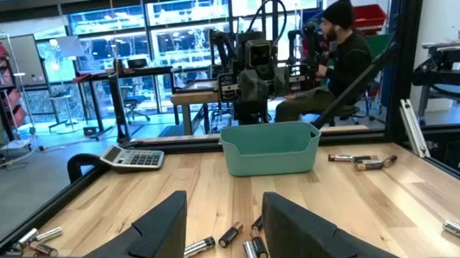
The gap between the jaw tips and the black-and-copper cylindrical battery @ column 235, row 230 is about 30.4 centimeters.
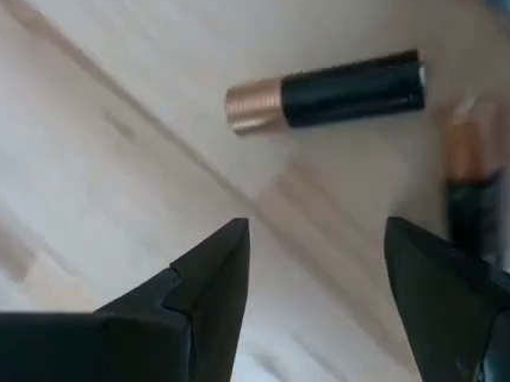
The gap between the jaw tips and the black-and-copper cylindrical battery @ column 373, row 88 is about 4.4 centimeters.
